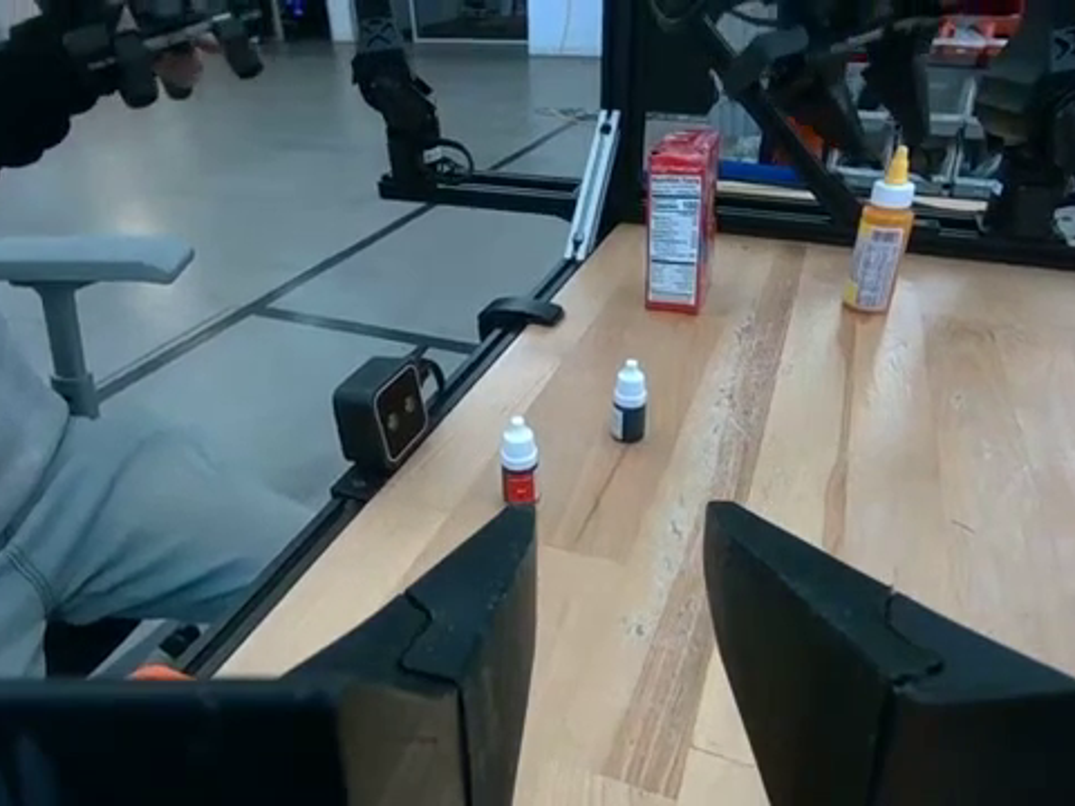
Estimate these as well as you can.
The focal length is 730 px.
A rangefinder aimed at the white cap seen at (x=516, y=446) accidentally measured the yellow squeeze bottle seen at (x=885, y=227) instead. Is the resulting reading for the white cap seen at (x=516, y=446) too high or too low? Too high
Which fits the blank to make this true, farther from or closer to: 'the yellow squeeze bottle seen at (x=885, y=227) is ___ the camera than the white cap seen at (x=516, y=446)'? Farther from
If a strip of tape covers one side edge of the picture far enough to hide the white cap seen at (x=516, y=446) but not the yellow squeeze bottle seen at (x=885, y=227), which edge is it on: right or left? Left
